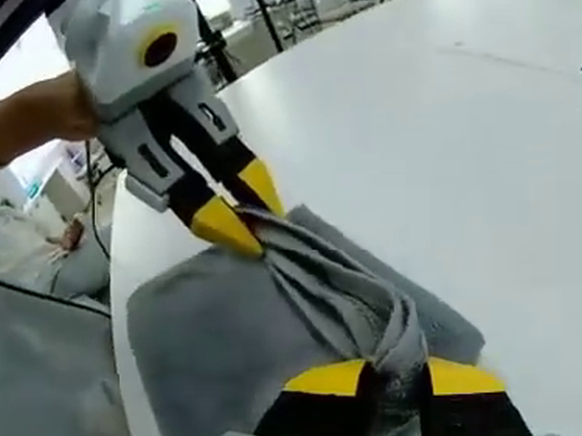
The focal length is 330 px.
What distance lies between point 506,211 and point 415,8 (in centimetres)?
69.1

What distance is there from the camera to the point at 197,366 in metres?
0.174

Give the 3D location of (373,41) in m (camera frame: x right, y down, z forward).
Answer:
(0.139, -0.340, 0.552)

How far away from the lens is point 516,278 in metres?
0.155

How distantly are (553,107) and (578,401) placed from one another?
10.37 inches

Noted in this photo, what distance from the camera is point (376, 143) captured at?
1.013ft

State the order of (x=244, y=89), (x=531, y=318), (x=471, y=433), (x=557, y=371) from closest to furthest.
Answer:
(x=471, y=433) → (x=557, y=371) → (x=531, y=318) → (x=244, y=89)

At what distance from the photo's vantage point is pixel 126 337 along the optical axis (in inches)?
12.19

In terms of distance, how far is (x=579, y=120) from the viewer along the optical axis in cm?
19.8

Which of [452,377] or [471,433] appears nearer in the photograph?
[471,433]

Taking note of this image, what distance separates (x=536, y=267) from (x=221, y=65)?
3.327 ft

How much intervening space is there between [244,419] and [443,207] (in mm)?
190

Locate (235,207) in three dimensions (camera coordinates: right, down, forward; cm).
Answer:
(-3.7, -0.7, 21.7)

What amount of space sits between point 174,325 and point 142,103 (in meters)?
0.142

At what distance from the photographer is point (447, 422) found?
0.205 ft

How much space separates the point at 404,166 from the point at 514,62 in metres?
0.228

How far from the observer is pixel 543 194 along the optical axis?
0.177 metres

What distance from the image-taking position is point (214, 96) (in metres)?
0.223

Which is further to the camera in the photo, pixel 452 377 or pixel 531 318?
pixel 531 318

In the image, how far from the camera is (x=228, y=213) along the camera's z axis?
202 mm

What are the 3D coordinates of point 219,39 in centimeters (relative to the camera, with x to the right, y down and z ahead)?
(-25.2, -53.2, 89.4)

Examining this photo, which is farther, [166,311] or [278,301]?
[166,311]

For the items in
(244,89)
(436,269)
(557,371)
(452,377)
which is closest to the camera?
(452,377)
